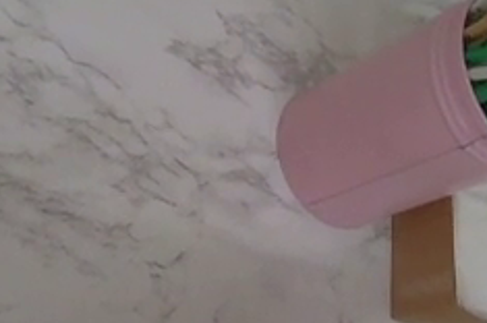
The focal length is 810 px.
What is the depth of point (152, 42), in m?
0.52
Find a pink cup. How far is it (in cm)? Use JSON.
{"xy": [394, 135], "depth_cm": 47.2}
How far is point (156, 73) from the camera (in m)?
0.52
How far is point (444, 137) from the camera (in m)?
0.45
